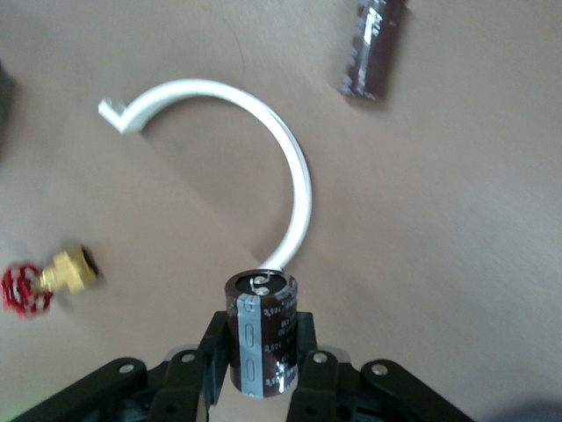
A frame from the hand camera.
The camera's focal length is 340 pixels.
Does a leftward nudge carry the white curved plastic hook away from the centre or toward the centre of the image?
Away from the centre.
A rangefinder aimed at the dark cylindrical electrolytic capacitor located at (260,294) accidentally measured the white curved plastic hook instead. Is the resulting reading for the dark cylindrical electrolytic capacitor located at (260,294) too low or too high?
Too high.
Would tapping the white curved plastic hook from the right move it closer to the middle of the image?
No.
